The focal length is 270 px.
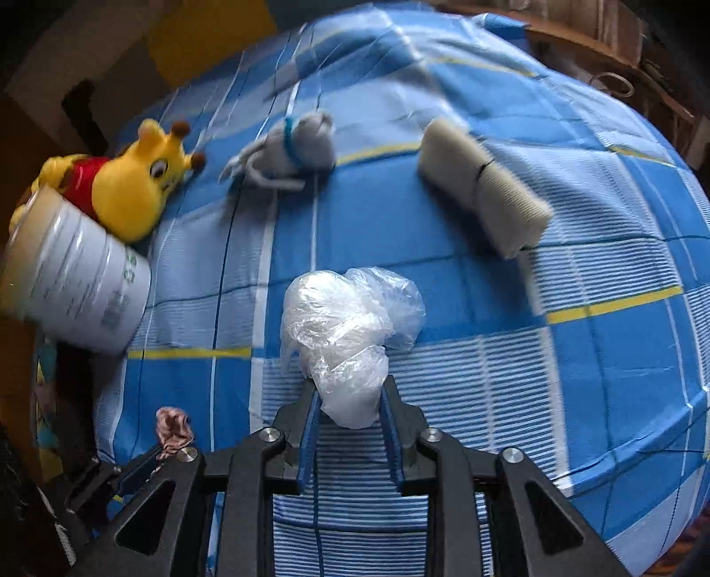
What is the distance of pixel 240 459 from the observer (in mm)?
64

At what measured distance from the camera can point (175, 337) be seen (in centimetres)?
18.9

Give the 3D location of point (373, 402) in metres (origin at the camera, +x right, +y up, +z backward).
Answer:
(0.010, -0.039, -0.111)

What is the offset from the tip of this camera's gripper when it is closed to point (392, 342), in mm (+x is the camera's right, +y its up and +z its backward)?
(21, 20, -9)

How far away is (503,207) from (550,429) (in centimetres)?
12.0

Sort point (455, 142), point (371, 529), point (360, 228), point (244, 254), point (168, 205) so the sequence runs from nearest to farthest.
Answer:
point (371, 529) < point (455, 142) < point (360, 228) < point (244, 254) < point (168, 205)

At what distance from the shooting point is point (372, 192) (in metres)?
0.186

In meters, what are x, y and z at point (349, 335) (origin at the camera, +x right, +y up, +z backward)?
(0.000, -0.011, -0.111)

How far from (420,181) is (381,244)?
0.062 meters

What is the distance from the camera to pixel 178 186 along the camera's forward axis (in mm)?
274

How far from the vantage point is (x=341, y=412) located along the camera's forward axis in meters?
0.110

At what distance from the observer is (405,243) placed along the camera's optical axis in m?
0.165

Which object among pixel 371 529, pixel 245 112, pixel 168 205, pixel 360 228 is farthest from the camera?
pixel 245 112

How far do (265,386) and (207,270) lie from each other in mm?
114

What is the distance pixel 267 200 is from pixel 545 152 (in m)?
0.246

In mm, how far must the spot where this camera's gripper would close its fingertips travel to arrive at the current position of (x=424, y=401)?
39

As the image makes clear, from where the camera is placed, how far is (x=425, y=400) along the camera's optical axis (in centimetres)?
13.1

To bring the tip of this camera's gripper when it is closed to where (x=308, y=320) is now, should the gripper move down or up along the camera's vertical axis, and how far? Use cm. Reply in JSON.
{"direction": "up", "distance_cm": 3.2}

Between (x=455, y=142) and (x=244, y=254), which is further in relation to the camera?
(x=244, y=254)

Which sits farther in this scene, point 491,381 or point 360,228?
point 360,228

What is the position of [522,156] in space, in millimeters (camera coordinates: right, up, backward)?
(138, 122, -158)

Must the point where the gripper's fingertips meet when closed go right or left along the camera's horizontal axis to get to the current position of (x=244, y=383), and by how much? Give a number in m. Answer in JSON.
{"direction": "left", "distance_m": 0.068}

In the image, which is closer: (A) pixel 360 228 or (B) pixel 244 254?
(A) pixel 360 228

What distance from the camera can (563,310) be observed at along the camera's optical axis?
0.405ft

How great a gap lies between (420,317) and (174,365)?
185 millimetres

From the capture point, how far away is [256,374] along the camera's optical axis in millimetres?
160

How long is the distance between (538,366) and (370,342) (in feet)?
0.307
